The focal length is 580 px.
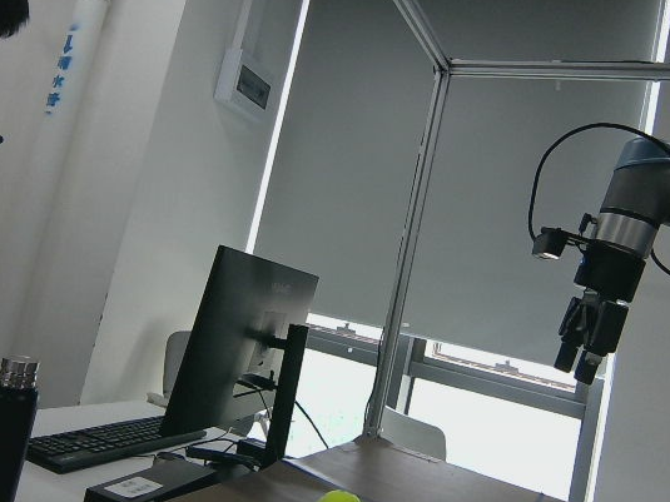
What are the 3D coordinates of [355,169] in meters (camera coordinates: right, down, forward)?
(0.099, -0.402, 2.851)

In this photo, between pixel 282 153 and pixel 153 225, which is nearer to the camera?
pixel 153 225

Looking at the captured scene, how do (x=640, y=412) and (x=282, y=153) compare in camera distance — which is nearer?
(x=640, y=412)

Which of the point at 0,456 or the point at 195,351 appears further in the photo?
the point at 195,351

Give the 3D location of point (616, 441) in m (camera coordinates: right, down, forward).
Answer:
(1.043, 0.705, 2.136)

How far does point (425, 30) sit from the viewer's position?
1.23 m

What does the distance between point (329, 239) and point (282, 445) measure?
1.79 meters

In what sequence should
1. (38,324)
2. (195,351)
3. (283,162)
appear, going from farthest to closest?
(283,162) > (38,324) > (195,351)

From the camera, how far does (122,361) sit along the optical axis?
2302mm

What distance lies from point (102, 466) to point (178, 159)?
1.53 m

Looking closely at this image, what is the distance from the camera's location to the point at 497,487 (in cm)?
113.9

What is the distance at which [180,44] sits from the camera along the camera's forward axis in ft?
7.59

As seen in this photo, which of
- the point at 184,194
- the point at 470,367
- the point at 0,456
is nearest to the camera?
the point at 0,456

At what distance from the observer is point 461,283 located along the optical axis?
2.54m

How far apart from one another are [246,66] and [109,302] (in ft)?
3.98

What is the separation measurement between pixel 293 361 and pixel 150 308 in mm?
1429

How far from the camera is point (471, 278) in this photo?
2.52 metres

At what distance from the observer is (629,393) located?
214.5cm

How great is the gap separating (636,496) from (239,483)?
5.902ft

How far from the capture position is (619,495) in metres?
2.10

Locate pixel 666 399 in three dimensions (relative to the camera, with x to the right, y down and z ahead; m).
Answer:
(1.207, 0.543, 2.089)

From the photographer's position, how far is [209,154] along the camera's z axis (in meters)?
2.58

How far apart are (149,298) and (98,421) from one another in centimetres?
103.6
